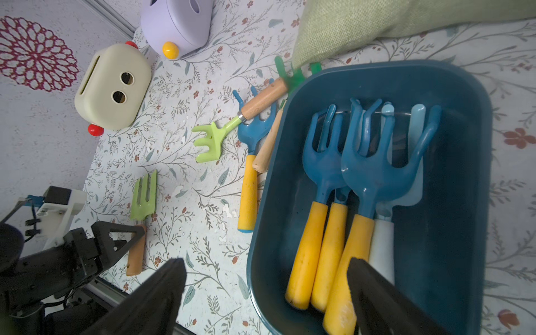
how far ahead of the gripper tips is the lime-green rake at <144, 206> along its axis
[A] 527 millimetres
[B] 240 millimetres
[B]
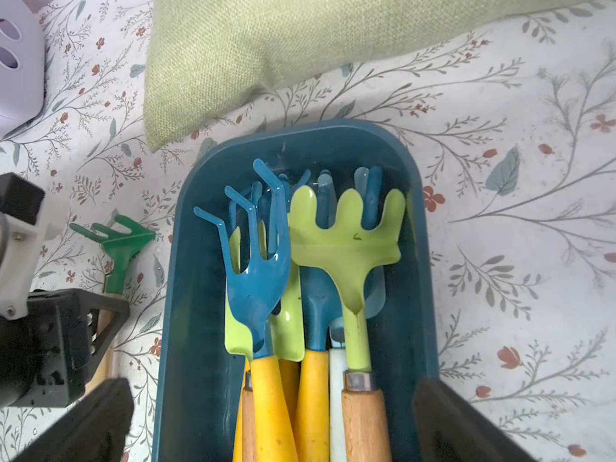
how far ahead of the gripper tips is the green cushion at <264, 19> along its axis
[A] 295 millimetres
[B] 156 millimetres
[B]
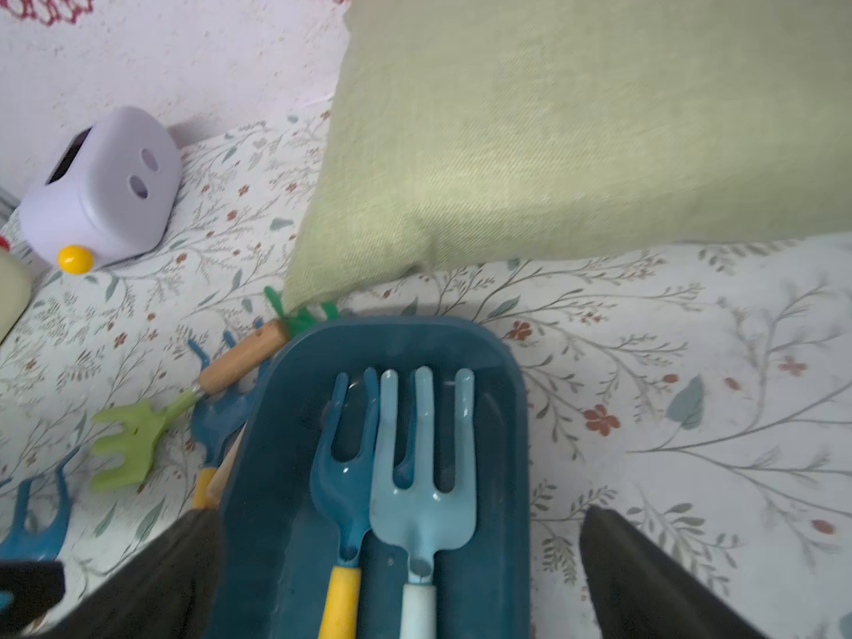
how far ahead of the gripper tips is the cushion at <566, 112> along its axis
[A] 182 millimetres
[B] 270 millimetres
[A]
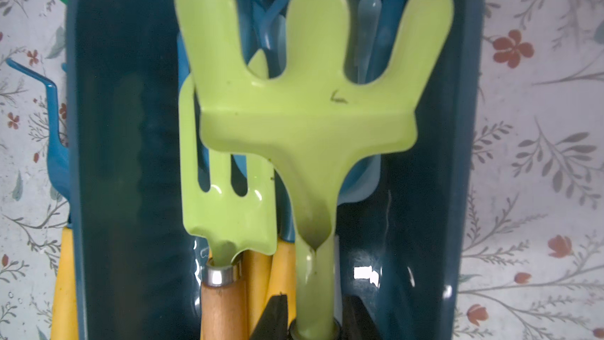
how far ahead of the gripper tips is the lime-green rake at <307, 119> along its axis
10 millimetres
